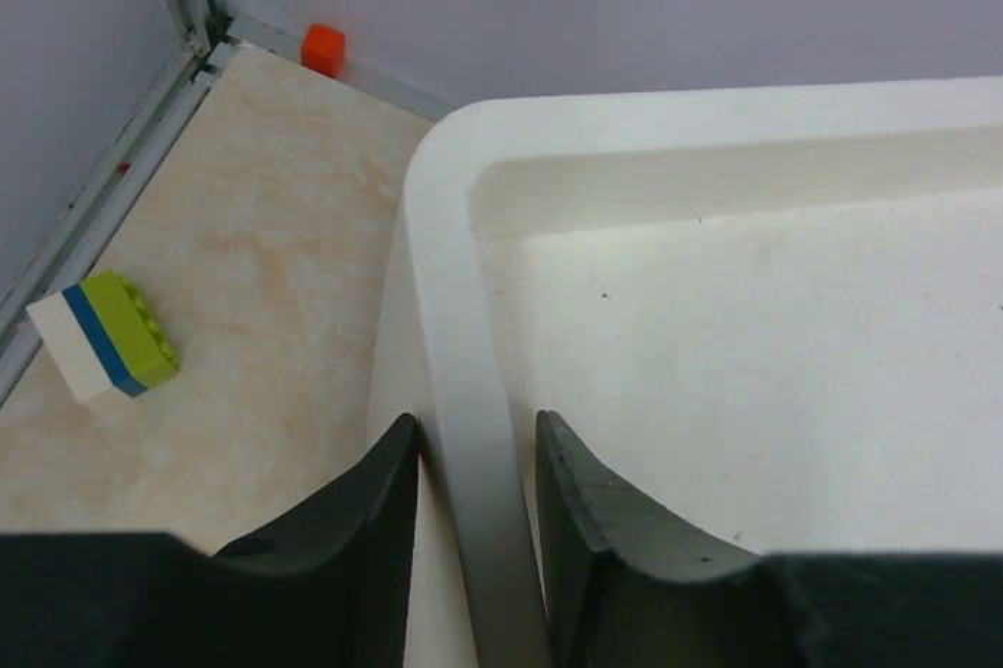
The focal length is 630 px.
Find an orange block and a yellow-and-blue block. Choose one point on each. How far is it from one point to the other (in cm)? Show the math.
Orange block: at (323, 39), depth: about 45.5 cm
Yellow-and-blue block: at (103, 335), depth: about 34.0 cm
Gap across the image: about 23.8 cm
Depth gap = 45.5 - 34.0 = 11.5 cm
Distance = sqrt(gap across the image^2 + depth gap^2) = sqrt(23.8^2 + 11.5^2) = 26.4 cm
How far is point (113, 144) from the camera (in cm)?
45.4
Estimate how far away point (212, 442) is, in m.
0.365
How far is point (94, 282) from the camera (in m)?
0.348
